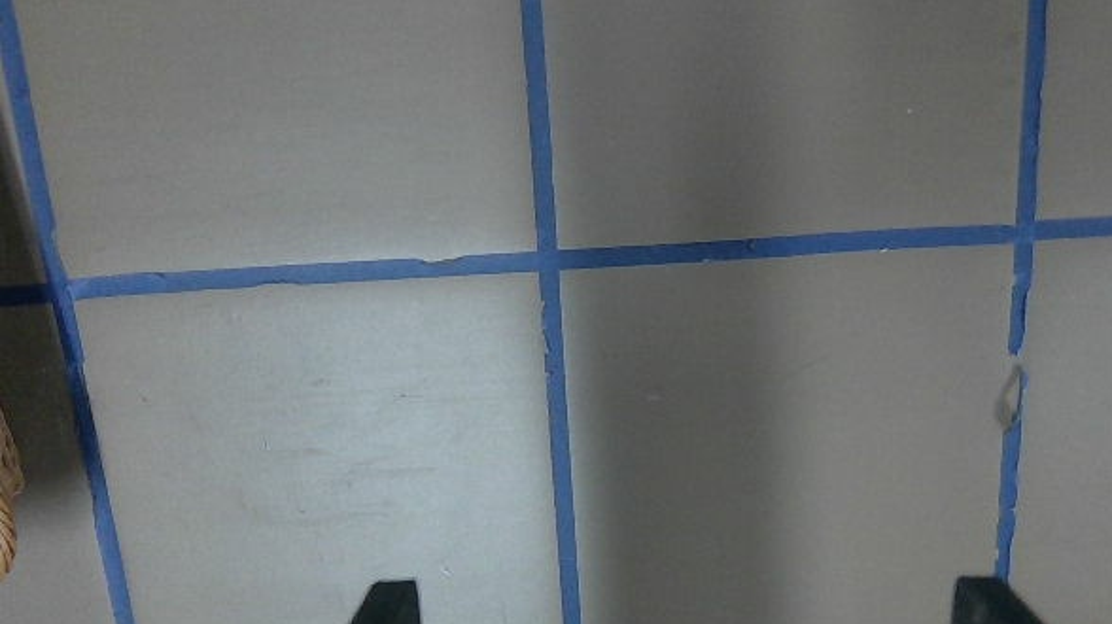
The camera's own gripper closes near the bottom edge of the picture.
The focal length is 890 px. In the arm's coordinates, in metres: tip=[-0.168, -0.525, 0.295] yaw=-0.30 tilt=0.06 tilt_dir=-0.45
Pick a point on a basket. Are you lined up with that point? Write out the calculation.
Basket: pixel (10, 464)
Where the gripper would land: (621, 339)
Error right in the picture ≈ -0.300 m
Error up in the picture ≈ -0.050 m
Picture right, in the arm's axes = (cos(yaw), sin(yaw)) = (cos(-0.30), sin(-0.30)) = (0.955, -0.296)
Picture up, in the arm's axes = (-sin(yaw), cos(yaw)) = (0.296, 0.955)
Move = error right * picture right + error up * picture up = -0.300 * (0.955, -0.296) + (-0.050) * (0.296, 0.955) = (-0.301, 0.041) m
New position = tip + move = (-0.168, -0.525) + (-0.301, 0.041) = (-0.469, -0.484) m
Length of the move = sqrt((-0.301)^2 + 0.041^2) = 0.304 m
Lined up (within 0.02 m)? 0.304 >= 0.02, so no
